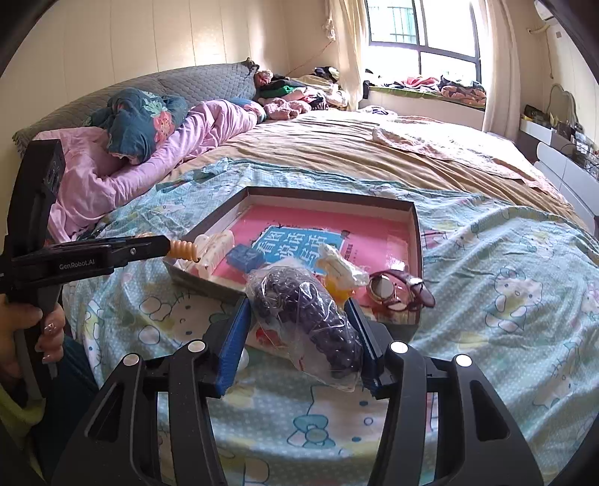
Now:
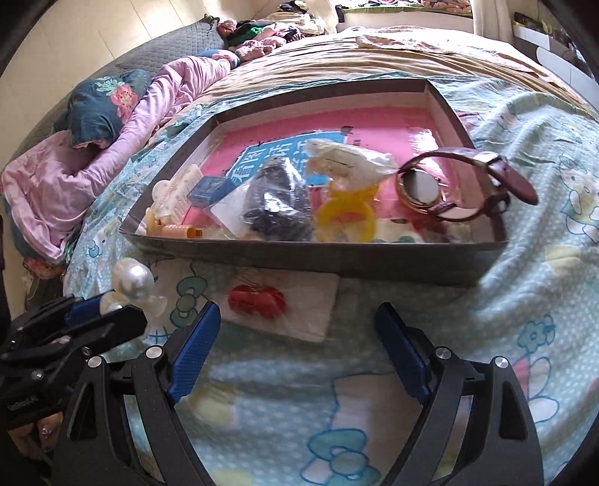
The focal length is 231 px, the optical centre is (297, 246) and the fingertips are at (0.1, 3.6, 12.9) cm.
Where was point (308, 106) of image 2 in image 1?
[320, 204]
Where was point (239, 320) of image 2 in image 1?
[258, 347]
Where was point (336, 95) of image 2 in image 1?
[343, 202]
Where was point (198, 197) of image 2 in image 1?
[236, 260]
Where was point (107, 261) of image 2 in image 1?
[134, 277]
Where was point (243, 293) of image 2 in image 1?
[262, 332]
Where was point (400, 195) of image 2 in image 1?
[368, 291]
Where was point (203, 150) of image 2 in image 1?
[234, 214]
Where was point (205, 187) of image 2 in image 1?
[242, 253]
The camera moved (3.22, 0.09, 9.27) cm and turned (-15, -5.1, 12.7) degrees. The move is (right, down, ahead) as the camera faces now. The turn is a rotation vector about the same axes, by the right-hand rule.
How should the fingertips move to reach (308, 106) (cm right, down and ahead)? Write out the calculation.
In image 1: (320, 204)
Lens distortion: too large to triangulate
Estimated depth ~ 25.2 cm
Right of the camera ~ 1.4 cm
Down from the camera ~ -17.6 cm
Offset = (right, down, depth) - fingertips = (1.4, -17.6, 25.2) - (0.1, 3.6, 12.9) = (1.3, -21.2, 12.3) cm
If I closed now, would that point be between the fingertips? no
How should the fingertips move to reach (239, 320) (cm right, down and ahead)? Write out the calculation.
In image 1: (258, 347)
Lens distortion: small
Corrected for the turn = (258, 347) rotated by (15, 5.1, -12.7) degrees = (296, 284)
Parallax in x = 296 - 239 = 57 px
Pixels from centre = 296 - 297 = -1 px
Depth = (focal length * move right - pixels from centre * move ahead) / parallax = (231 * 3.22 - (-1) * 9.27) / 57 = (743.82 - (-9.27)) / 57 = 753.09 / 57 = 13.2 cm
Right of the camera ~ -3.5 cm
Down from the camera ~ 4.6 cm
Offset = (right, down, depth) - fingertips = (-3.5, 4.6, 13.2) - (0.1, 3.6, 12.9) = (-3.6, 1.0, 0.3) cm
If I closed now, would that point be between the fingertips? maybe
